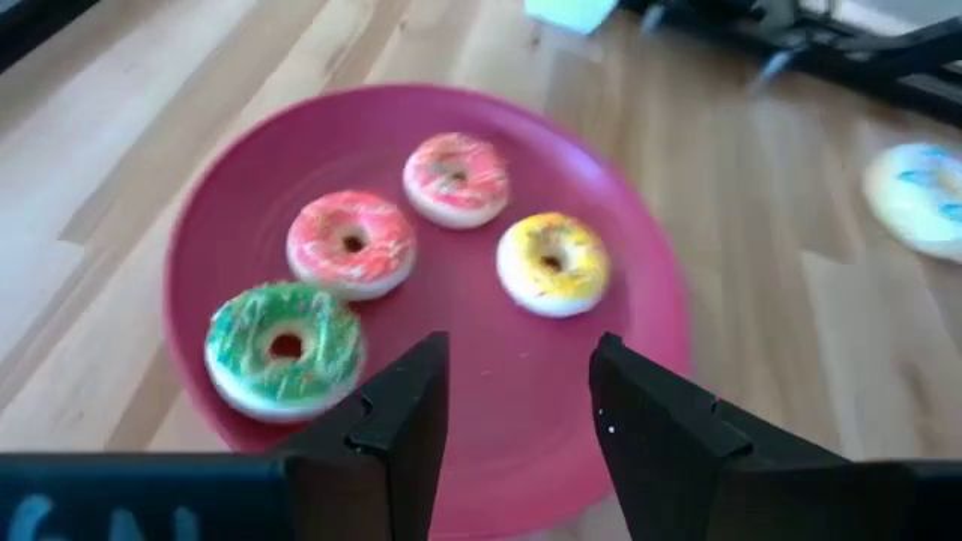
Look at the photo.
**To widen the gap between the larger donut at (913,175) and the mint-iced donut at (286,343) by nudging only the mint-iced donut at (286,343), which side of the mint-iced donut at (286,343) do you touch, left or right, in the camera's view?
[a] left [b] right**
b

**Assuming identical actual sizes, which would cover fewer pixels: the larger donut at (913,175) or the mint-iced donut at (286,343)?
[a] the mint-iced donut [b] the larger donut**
b

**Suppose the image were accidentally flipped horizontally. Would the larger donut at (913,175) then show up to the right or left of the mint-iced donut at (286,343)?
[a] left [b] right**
a

